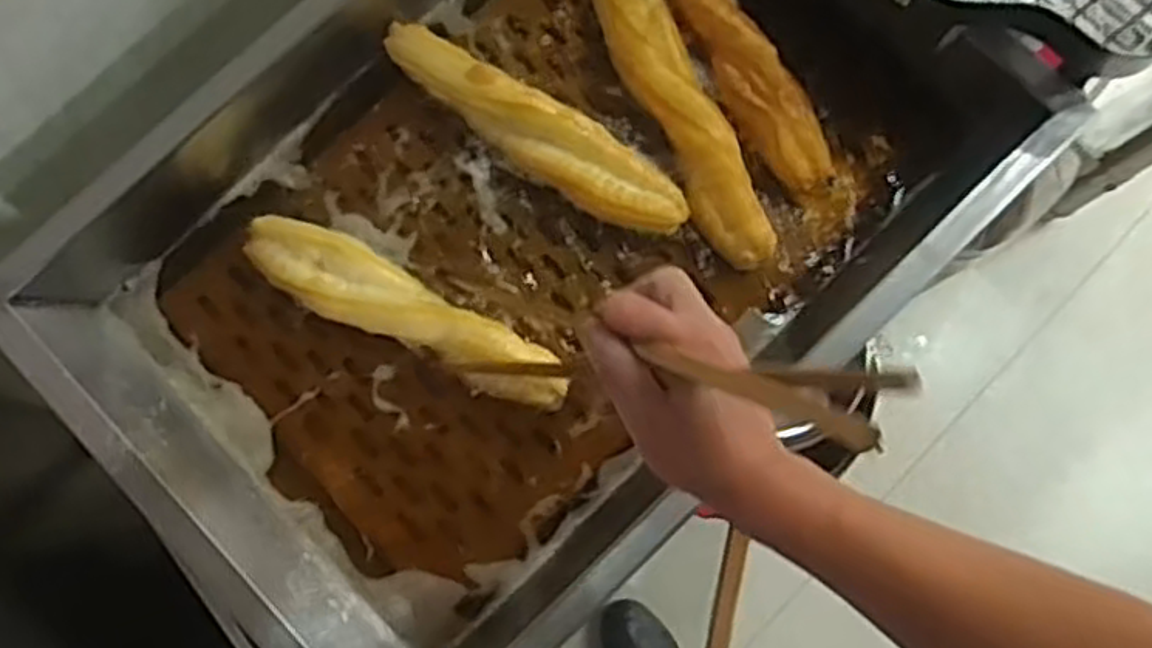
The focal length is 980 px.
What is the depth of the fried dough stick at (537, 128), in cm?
78.3
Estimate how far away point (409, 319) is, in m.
0.741
